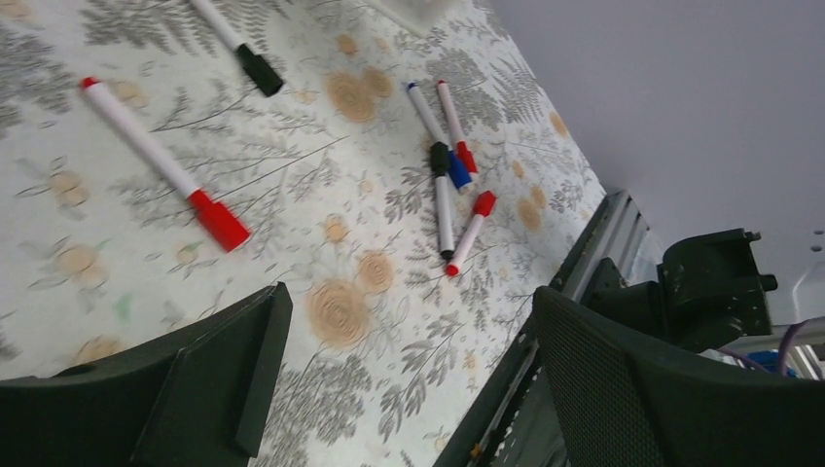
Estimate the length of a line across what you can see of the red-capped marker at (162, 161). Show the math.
True span ≈ 10.6 cm
Endpoints: (83, 79), (240, 243)
Span in the image = √((240 − 83)² + (243 − 79)²) = 227 px
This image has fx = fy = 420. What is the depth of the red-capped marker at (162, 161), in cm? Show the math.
Depth = focal length × true span ÷ span in the image = 420 × 10.6 ÷ 227 = 19.6 cm
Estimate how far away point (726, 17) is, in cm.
52.5
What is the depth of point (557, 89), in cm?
65.4
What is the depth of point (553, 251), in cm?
44.4
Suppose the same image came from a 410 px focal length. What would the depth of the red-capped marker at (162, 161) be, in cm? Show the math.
Depth = focal length × true span ÷ span in the image = 410 × 10.6 ÷ 227 = 19.1 cm
